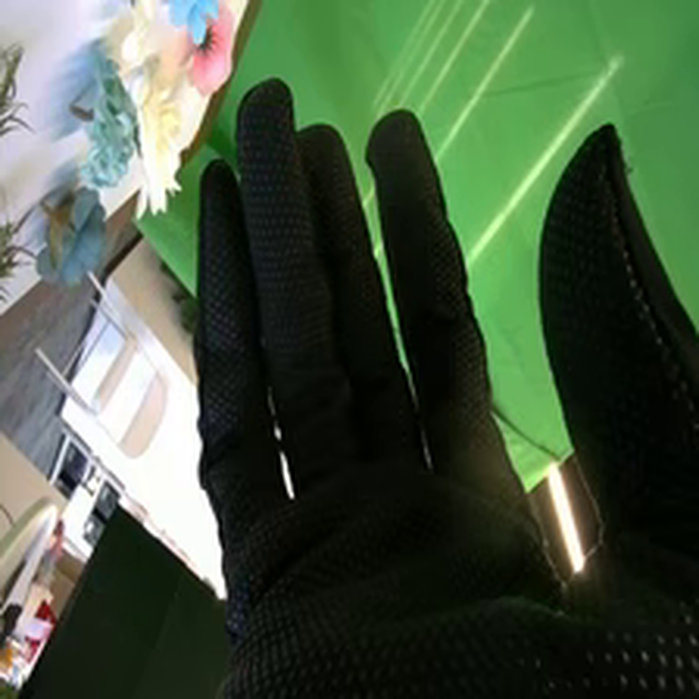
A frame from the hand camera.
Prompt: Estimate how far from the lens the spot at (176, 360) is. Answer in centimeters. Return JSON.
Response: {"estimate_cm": 297.3}

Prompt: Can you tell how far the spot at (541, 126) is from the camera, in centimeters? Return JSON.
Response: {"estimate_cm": 79.4}

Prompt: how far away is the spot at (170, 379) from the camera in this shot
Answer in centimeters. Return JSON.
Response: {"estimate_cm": 297.5}

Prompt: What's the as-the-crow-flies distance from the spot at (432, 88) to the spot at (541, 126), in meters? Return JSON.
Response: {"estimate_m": 0.254}

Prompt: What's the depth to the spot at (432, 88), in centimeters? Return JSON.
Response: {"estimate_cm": 78.5}

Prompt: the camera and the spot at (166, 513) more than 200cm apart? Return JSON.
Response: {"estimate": true}

